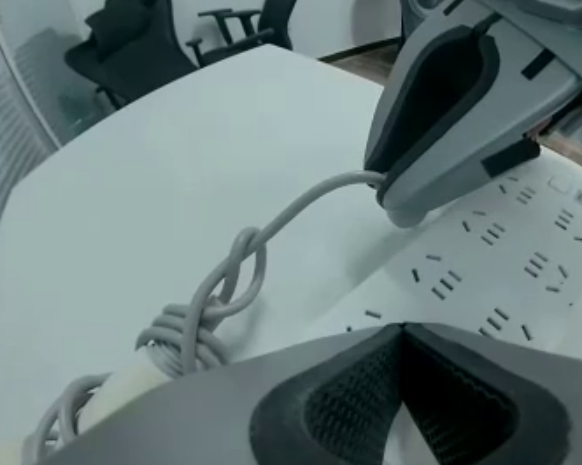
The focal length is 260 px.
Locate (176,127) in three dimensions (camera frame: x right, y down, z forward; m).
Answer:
(-0.166, -0.137, 0.364)

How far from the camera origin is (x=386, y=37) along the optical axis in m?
2.349

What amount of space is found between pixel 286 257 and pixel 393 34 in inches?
130.13

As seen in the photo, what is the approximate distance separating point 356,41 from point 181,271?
2924 mm

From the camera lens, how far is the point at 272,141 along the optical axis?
0.951ft

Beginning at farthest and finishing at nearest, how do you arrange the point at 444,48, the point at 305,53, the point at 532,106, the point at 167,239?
the point at 305,53
the point at 167,239
the point at 444,48
the point at 532,106

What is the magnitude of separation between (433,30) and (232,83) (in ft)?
1.274

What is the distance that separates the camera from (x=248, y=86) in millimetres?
392

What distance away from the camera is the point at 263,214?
0.758 feet

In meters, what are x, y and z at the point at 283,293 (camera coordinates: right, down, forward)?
(-0.006, 0.041, 0.185)

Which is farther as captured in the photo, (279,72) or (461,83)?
(279,72)

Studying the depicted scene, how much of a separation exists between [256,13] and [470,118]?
1.728 metres

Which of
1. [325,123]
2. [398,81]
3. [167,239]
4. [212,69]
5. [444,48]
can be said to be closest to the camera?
[444,48]

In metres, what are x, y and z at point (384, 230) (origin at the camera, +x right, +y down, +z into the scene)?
(0.069, 0.000, 0.191)

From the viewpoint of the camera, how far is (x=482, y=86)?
0.071 m

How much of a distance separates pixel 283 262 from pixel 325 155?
120 millimetres

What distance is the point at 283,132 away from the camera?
0.969 ft

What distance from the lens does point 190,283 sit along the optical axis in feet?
0.685

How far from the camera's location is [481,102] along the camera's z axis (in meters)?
0.072

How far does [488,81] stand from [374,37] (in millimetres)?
3111

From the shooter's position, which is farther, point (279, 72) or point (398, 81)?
point (279, 72)

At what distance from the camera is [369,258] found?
0.182 m

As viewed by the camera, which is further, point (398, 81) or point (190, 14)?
point (190, 14)
